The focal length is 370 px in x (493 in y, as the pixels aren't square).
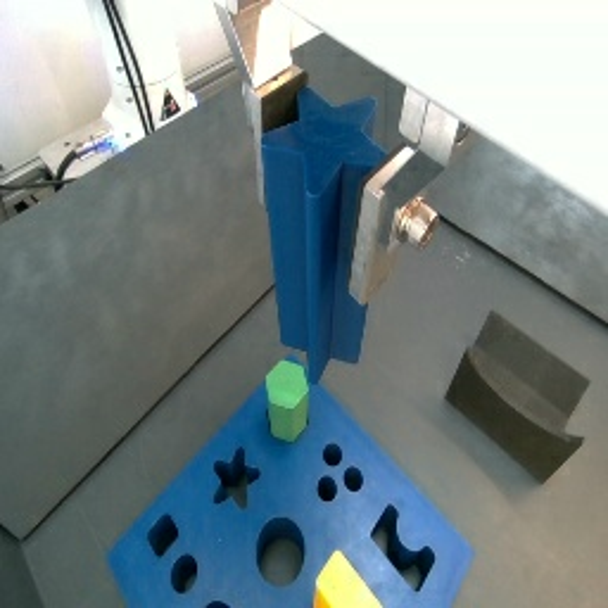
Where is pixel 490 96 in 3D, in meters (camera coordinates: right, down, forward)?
(0.036, -0.029, 0.069)

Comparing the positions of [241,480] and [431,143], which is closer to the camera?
[431,143]

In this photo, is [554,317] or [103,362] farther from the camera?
[554,317]

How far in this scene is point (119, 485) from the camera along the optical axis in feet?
1.314

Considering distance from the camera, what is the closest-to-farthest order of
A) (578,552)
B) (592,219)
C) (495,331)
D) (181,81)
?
(578,552) → (495,331) → (592,219) → (181,81)

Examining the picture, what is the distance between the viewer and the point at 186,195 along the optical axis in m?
0.469

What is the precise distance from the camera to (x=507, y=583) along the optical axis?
355mm

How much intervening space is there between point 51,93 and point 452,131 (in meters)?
0.899

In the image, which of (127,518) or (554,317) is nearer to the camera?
(127,518)

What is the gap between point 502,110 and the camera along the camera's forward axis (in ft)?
0.224

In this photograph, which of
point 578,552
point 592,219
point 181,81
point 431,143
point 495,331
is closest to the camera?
point 431,143

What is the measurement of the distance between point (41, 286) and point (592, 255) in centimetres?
68.8

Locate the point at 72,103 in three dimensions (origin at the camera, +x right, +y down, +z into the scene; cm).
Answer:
(-47.7, -32.4, 78.2)

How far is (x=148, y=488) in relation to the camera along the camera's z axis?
40.0cm

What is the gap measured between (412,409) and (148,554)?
304 mm

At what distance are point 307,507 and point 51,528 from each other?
0.267 m

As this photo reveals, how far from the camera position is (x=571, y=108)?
2.39 inches

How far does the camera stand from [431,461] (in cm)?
41.5

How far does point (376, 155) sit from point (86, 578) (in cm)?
40.2

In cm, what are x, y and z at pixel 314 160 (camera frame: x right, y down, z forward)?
(0.6, -3.6, 12.1)

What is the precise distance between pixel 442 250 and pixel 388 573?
1.279ft

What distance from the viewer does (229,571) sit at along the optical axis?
0.315 m

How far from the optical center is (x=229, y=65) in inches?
37.64
